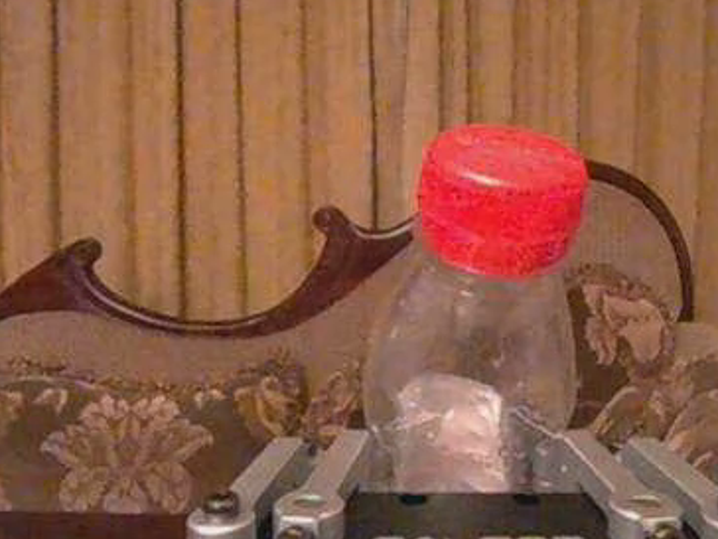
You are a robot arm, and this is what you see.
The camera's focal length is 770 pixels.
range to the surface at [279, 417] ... 155 centimetres
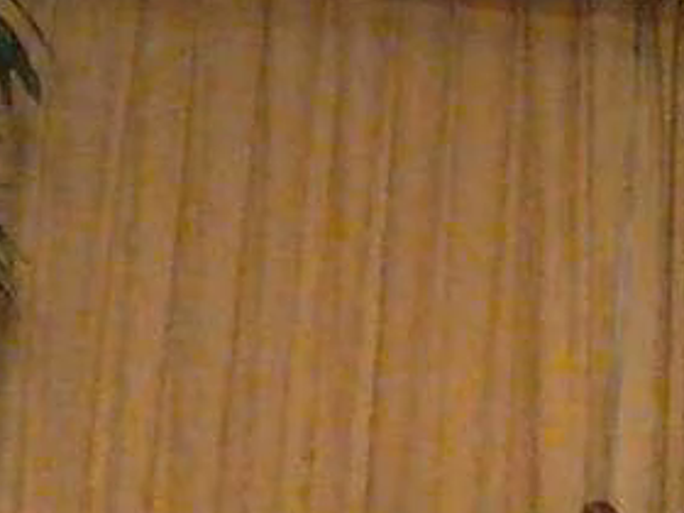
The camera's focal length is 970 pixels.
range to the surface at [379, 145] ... 263 centimetres
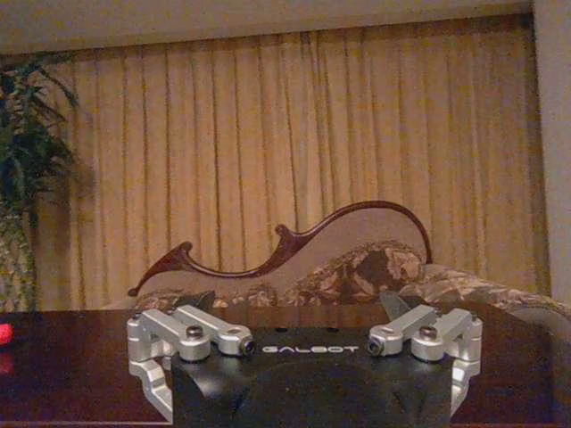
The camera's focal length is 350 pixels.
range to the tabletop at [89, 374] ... 47 centimetres
